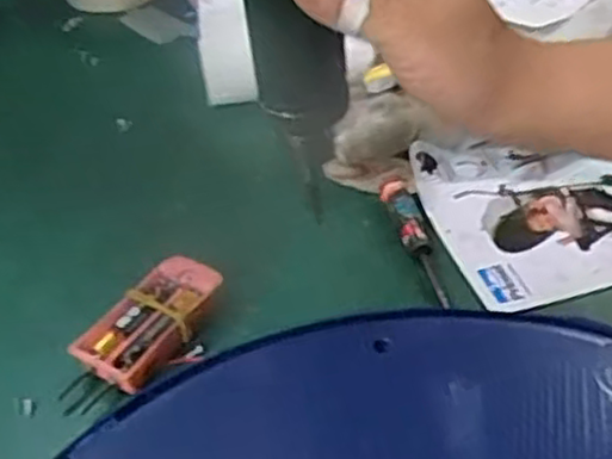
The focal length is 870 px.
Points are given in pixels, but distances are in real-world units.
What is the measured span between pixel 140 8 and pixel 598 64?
1.543 feet

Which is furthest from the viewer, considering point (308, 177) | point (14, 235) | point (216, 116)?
point (216, 116)

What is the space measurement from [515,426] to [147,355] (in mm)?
186

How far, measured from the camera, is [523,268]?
0.46 m

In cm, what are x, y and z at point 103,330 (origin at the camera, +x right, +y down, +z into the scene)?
(-9.9, 4.9, 42.7)

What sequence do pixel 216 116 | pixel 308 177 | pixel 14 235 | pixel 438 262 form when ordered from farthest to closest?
pixel 216 116, pixel 14 235, pixel 438 262, pixel 308 177

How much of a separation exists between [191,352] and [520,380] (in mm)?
181

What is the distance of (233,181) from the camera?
1.749ft

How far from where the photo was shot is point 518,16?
591 millimetres

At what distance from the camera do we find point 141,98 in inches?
23.51

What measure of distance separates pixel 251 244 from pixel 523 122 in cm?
19.6

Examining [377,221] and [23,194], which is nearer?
[377,221]

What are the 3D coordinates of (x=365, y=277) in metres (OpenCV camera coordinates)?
(0.032, 0.026, 0.467)

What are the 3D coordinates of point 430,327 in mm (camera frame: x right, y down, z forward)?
(47, 37, 330)

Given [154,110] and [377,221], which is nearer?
[377,221]

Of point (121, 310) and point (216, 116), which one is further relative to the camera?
point (216, 116)

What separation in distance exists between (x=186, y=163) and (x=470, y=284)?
8.05 inches

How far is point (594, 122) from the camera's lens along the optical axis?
1.135 ft

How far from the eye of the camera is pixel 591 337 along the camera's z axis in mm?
322

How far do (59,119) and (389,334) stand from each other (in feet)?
1.15

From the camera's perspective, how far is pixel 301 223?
498 mm

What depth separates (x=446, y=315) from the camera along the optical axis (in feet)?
1.10

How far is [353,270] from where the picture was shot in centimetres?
47.3
